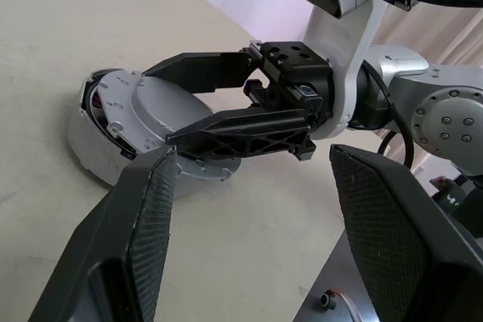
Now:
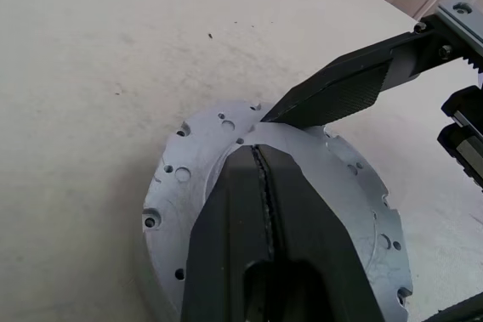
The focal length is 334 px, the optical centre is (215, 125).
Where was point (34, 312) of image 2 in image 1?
[36, 145]
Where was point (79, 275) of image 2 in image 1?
[63, 141]
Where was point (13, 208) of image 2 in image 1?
[34, 103]
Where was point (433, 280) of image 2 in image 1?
[294, 231]
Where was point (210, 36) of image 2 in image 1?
hidden
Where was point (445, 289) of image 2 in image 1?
[301, 238]
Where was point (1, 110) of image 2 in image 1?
[36, 63]
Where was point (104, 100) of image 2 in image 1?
hidden
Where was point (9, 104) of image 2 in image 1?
[41, 62]
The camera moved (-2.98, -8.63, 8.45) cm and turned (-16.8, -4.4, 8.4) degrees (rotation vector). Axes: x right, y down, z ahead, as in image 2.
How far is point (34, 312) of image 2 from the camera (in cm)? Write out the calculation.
Match in image 1: (36, 145)
Lens distortion: small
Corrected for the turn = (36, 145) rotated by (16.8, 4.4, -8.4) degrees = (63, 71)
Parallax in y = 71 − 312 = -241 px
Pixels from centre = 71 − 125 = -54 px
Depth = (focal length × move down − pixels from centre × move ahead) / parallax = (334 × (-8.63) − (-54) × 8.45) / (-241) = (-2882.42 − (-456.3)) / (-241) = -2426.12 / (-241) = 10.1 cm
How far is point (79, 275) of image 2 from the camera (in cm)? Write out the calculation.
Match in image 1: (63, 141)
Lens distortion: small
Corrected for the turn = (63, 141) rotated by (16.8, 4.4, -8.4) degrees = (87, 63)
Parallax in y = 63 − 275 = -212 px
Pixels from centre = 63 − 125 = -62 px
Depth = (focal length × move down − pixels from centre × move ahead) / parallax = (334 × (-8.63) − (-62) × 8.45) / (-212) = (-2882.42 − (-523.9)) / (-212) = -2358.52 / (-212) = 11.1 cm
